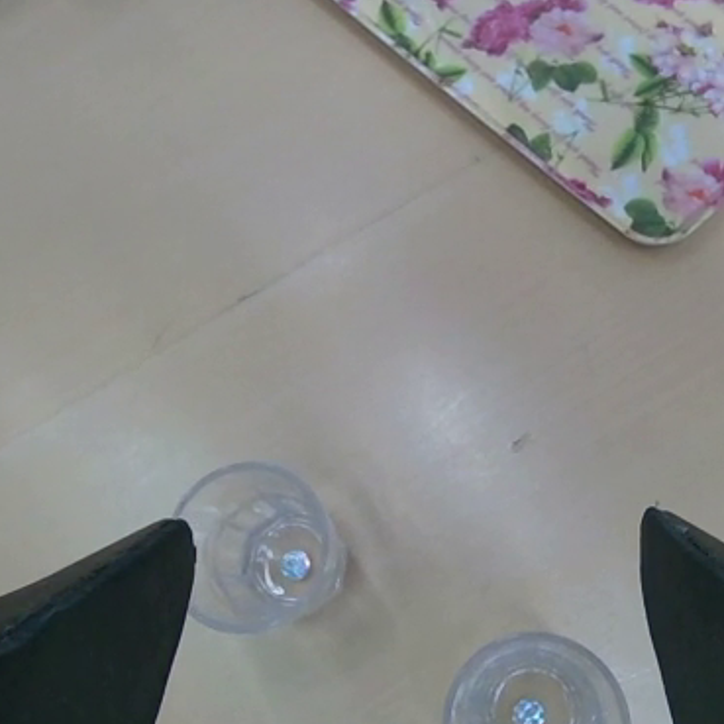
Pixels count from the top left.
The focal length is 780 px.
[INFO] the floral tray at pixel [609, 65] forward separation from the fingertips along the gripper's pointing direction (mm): 326
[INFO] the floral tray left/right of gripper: right
